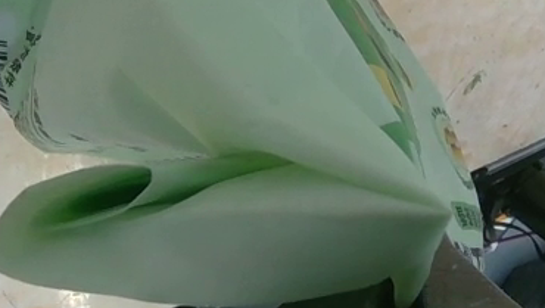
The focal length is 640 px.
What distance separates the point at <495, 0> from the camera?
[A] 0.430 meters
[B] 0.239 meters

A

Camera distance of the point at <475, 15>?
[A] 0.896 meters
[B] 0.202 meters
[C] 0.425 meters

C

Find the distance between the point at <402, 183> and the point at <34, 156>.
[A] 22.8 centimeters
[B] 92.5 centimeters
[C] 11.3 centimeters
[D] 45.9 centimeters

A

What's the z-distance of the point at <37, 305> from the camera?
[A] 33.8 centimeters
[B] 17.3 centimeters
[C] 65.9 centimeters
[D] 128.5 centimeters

A

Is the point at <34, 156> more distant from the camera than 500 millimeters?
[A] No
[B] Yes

A

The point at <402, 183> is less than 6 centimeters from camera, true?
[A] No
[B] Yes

A

